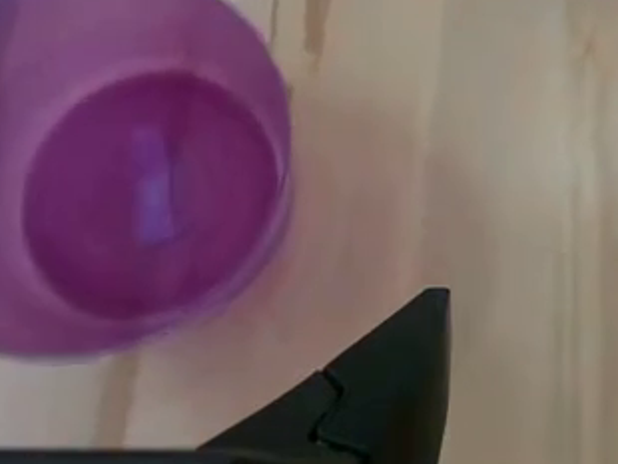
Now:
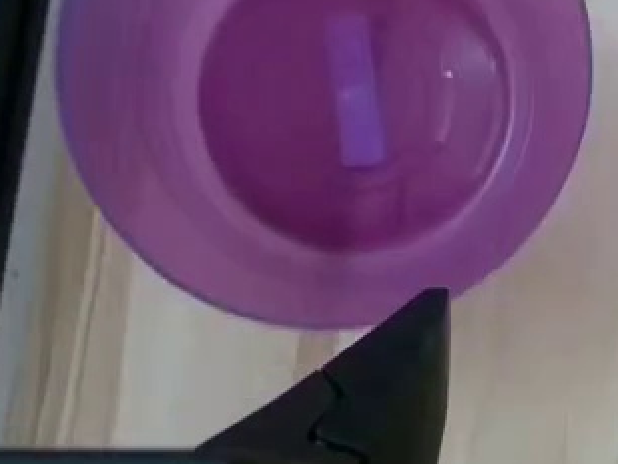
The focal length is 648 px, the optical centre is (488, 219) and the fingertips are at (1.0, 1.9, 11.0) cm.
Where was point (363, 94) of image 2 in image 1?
[159, 185]
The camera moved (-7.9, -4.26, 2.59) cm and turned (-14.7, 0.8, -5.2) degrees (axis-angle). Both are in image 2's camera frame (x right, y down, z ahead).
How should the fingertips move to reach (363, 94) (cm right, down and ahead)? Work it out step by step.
Match in image 1: (159, 185)
Lens distortion: small
Corrected for the turn = (159, 185) rotated by (14.7, -0.8, 5.2) degrees = (142, -21)
Disparity in x = 142 - 363 = -221 px
Pixels from centre = 142 - 488 = -346 px
Depth = (focal length * move right - pixels from centre * move ahead) / disparity = (648 * (-7.9) - (-346) * 2.59) / (-221) = (-5119.2 - (-896.14)) / (-221) = -4223.06 / (-221) = 19.1 cm
Right of the camera = (x - centre x) * depth / focal length = (363 - 488) * 19.1 / 648 = -3.7 cm
Down from the camera = (y - centre y) * depth / focal length = (94 - 219) * 19.1 / 648 = -3.7 cm
Offset = (right, down, depth) - fingertips = (-3.7, -3.7, 19.1) - (1.0, 1.9, 11.0) = (-4.7, -5.6, 8.1) cm
Between the fingers? no
